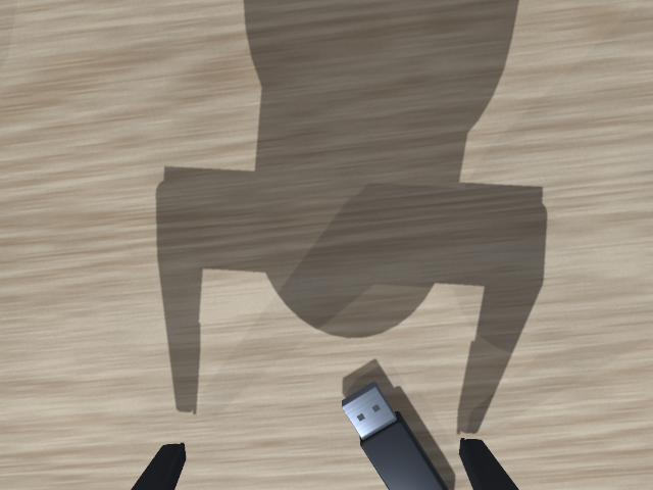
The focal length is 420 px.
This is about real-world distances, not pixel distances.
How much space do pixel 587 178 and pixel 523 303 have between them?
41 mm

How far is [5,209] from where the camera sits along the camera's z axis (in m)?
0.13

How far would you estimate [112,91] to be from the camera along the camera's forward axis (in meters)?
0.13

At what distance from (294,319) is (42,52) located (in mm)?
111

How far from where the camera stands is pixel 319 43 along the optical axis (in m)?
0.12

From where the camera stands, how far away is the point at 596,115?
0.398ft

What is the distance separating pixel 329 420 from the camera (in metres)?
0.13

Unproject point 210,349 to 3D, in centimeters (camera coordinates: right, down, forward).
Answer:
(-3.6, 3.3, 13.1)

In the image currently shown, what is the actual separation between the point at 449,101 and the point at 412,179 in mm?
25

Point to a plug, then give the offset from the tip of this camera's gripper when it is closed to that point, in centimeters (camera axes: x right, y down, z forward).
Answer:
(390, 442), offset (2.0, -0.2, -0.2)

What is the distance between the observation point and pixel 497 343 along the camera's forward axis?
0.13 m

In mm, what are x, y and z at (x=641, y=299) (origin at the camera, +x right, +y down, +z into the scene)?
(93, 16, 124)

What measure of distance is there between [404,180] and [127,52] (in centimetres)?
9.2

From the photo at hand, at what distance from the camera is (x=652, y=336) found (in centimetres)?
12.4

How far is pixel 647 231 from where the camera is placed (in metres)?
0.12
